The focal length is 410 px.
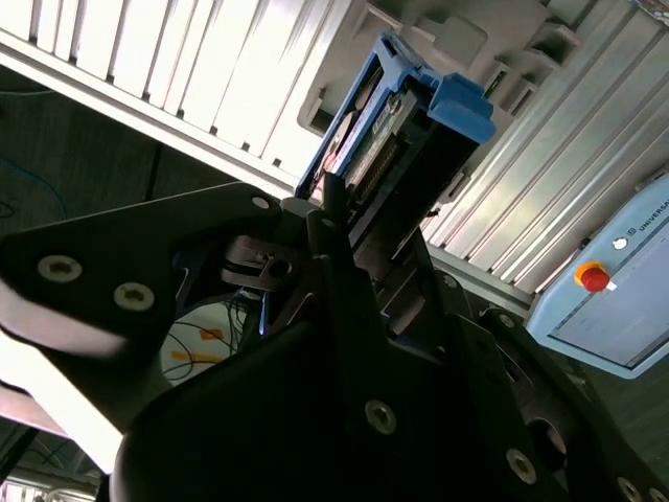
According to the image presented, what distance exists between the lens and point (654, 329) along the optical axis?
22.43 inches

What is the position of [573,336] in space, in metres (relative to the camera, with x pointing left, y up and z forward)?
(-0.331, -0.121, 0.566)

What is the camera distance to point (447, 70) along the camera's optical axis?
41.7 cm

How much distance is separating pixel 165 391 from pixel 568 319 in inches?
23.36

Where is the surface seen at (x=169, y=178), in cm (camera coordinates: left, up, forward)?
(54.0, 23.2, 136.3)

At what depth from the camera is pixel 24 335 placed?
0.066 meters

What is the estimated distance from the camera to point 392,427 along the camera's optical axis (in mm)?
66

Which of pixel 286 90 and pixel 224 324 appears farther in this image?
pixel 224 324

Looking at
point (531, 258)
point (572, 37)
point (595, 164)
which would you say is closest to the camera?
point (572, 37)

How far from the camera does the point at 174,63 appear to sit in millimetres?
432

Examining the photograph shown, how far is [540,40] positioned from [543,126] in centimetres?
9.6

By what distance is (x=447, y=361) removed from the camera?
3.66 inches

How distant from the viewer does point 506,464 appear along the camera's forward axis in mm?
68

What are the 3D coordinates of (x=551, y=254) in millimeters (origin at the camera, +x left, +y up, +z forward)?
(-287, -8, 541)

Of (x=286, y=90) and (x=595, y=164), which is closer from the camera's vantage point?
(x=286, y=90)

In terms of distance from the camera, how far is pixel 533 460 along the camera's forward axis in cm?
7.1

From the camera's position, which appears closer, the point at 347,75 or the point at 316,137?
the point at 347,75

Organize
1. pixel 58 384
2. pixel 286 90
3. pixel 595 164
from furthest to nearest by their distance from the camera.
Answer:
pixel 595 164 → pixel 286 90 → pixel 58 384

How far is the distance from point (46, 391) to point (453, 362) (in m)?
0.078

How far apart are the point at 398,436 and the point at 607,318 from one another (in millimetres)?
606

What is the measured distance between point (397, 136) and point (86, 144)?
147.0 centimetres

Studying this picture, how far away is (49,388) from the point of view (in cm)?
6.8

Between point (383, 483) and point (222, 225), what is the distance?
0.063 m
